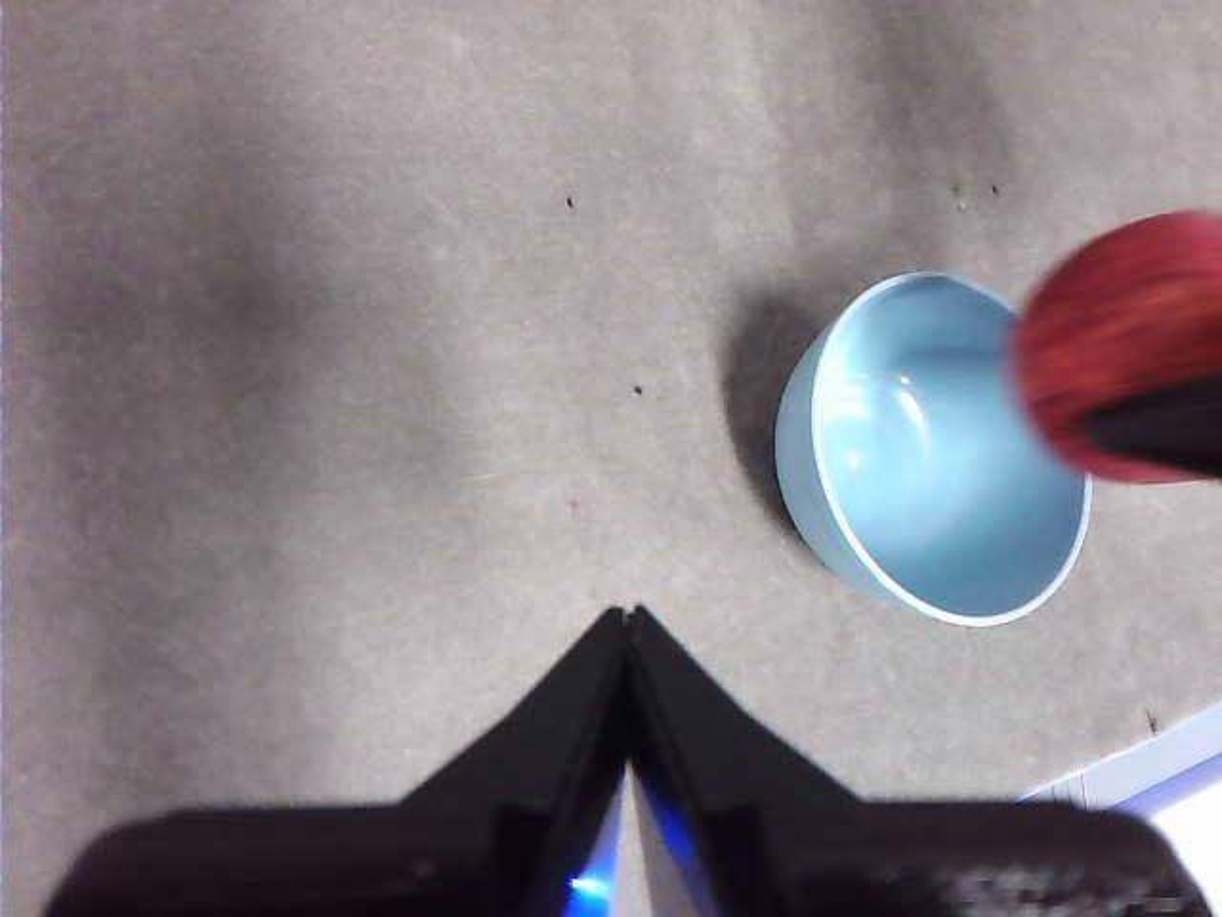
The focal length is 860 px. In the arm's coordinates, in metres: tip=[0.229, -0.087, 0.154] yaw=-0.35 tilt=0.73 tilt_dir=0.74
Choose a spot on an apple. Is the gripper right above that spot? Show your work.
Apple: pixel (1127, 342)
Where the gripper would land: (443, 671)
Gap right in the picture: about 0.140 m
Gap up in the picture: about 0.075 m
Picture right, in the arm's axes = (cos(yaw), sin(yaw)) = (cos(-0.35), sin(-0.35)) = (0.939, -0.343)
Picture up, in the arm's axes = (-sin(yaw), cos(yaw)) = (0.343, 0.939)
Move = gap right * picture right + gap up * picture up = 0.140 * (0.939, -0.343) + 0.075 * (0.343, 0.939) = (0.157, 0.022) m
Goal = tip + move = (0.229, -0.087) + (0.157, 0.022) = (0.386, -0.065) m
Distance to move = sqrt(0.157^2 + 0.022^2) = 0.159 m
Lined up (within 0.02 m)? 0.159 >= 0.02, so no
